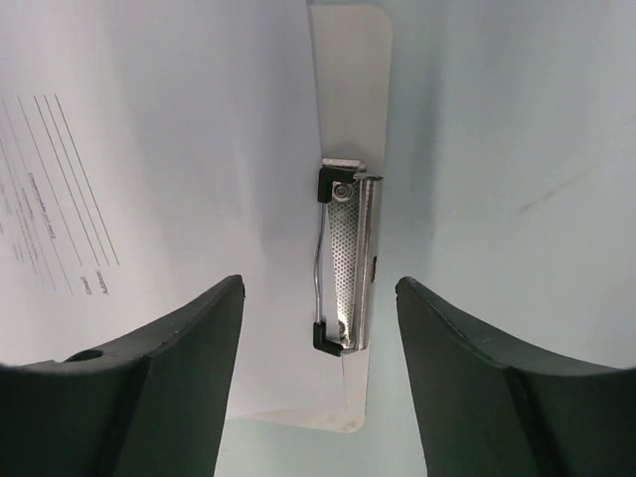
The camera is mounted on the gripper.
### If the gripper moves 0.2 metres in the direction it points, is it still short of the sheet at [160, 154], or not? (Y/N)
N

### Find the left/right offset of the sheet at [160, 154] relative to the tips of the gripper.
Left 3.1 inches

